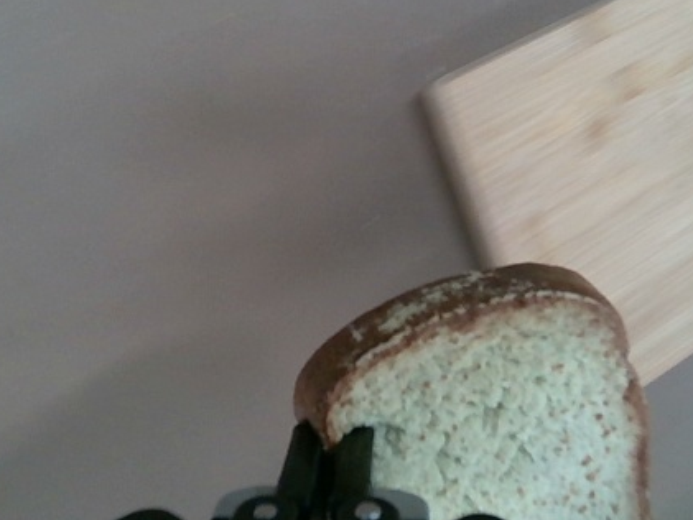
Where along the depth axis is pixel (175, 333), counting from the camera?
Depth: 31.1 cm.

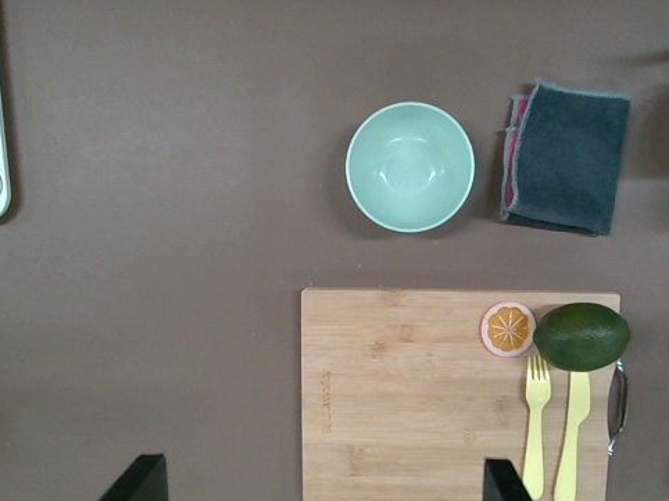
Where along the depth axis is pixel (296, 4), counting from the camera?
Depth: 55.1 cm.

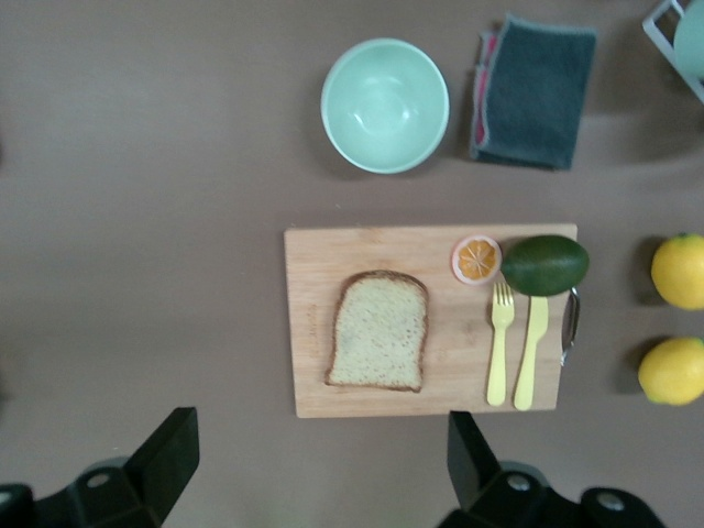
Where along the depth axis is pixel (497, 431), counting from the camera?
Depth: 55.7 cm.

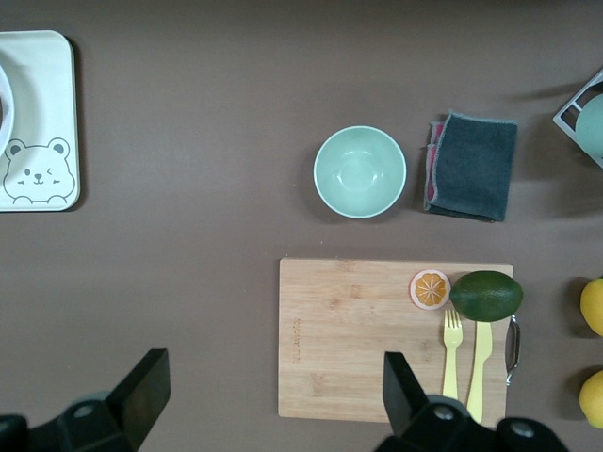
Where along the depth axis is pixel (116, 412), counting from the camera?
Depth: 11.2 cm.

